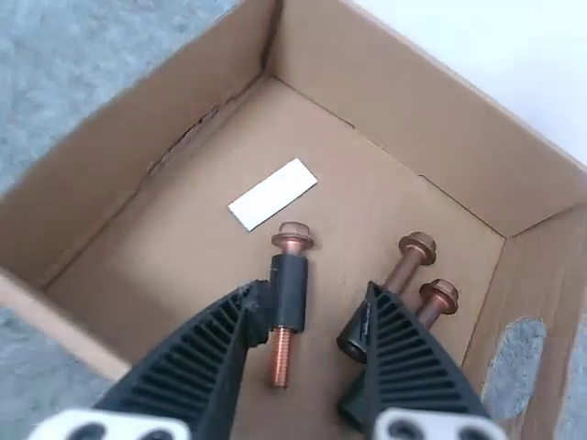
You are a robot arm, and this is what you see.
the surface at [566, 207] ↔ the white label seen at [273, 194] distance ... 15 cm.
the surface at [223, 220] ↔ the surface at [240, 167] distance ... 3 cm.
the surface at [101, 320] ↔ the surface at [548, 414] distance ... 18 cm.
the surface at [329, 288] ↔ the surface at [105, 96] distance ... 15 cm.
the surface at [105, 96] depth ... 21 cm.
